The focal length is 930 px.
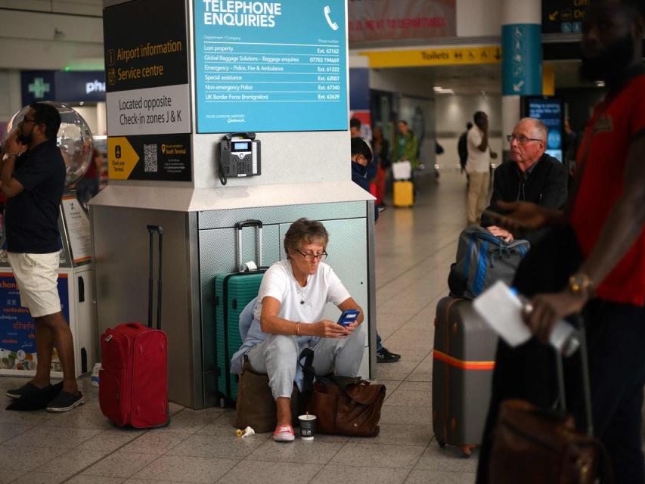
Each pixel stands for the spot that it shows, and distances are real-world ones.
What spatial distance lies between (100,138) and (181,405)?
853cm

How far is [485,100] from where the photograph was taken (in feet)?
134

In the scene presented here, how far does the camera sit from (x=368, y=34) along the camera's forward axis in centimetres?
1888

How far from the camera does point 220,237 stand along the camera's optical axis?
16.2 ft

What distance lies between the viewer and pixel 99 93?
17273 millimetres

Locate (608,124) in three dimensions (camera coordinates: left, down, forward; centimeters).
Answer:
(-67, -28, 219)

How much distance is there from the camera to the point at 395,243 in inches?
500

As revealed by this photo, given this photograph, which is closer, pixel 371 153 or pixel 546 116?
pixel 371 153

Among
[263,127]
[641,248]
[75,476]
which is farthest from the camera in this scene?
[263,127]

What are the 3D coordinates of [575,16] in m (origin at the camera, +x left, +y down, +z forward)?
(-4.59, -4.09, 16.92)

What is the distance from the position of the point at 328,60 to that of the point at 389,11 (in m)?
13.7

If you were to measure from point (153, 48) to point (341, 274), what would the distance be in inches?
64.6

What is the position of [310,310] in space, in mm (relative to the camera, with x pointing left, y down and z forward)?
(59, 331, 4516)

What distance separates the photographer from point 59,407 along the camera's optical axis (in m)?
4.99

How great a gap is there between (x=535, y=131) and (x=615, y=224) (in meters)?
2.67

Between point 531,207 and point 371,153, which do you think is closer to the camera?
point 531,207

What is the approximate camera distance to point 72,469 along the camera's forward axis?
4068mm

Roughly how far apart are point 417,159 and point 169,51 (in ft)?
51.4

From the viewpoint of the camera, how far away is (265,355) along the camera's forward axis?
14.5ft

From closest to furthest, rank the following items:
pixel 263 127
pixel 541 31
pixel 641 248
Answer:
pixel 641 248 → pixel 263 127 → pixel 541 31

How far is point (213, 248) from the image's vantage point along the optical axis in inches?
194

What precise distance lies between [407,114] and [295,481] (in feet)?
79.7

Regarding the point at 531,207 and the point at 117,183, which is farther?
the point at 117,183
